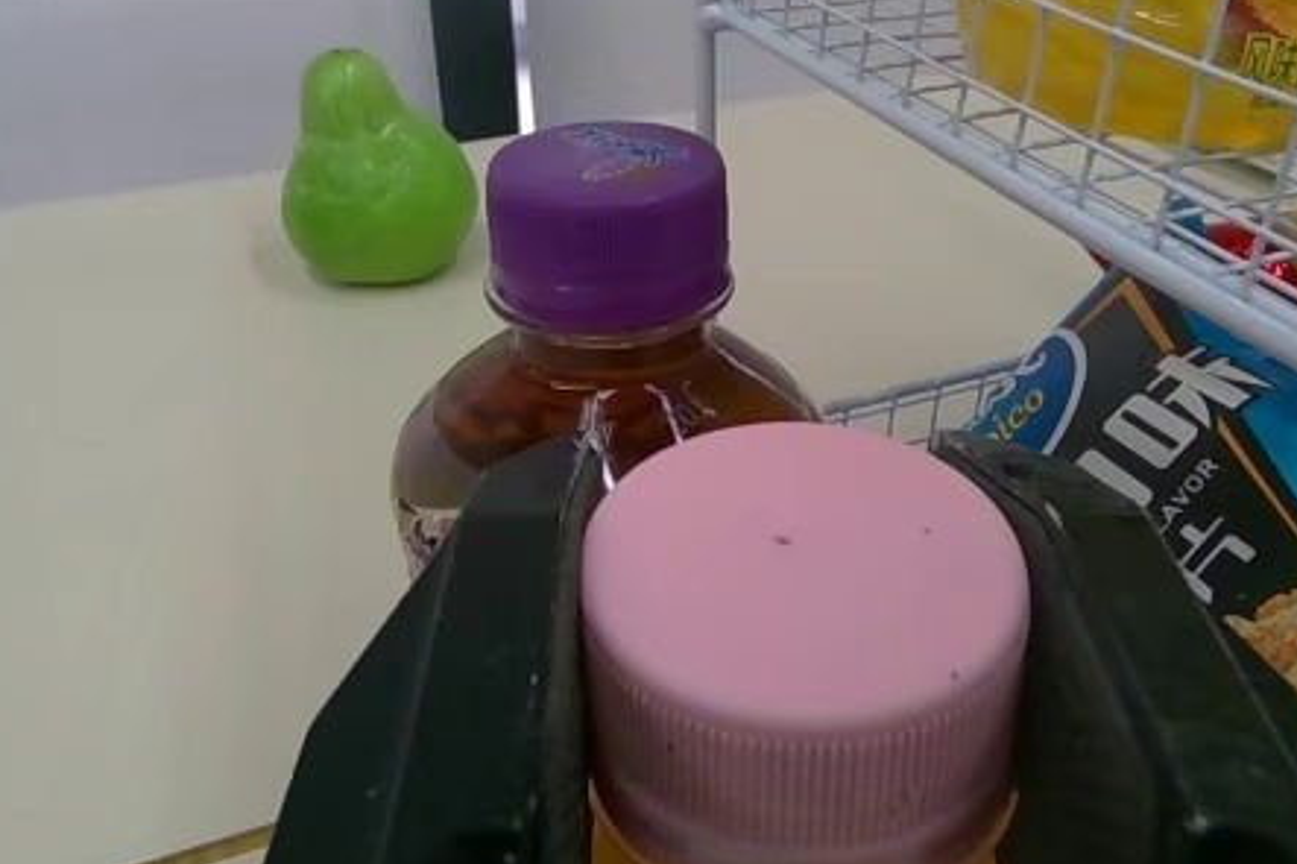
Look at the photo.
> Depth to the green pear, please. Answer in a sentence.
The distance from the camera to the green pear comes out to 423 mm.
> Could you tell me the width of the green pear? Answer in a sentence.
A grasp on the green pear requires a jaw opening of about 66 mm.
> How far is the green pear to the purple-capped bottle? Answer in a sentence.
As the crow flies, the green pear to the purple-capped bottle is 314 mm.
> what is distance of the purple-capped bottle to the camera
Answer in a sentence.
Relative to the camera, the purple-capped bottle sits at a depth of 130 mm.
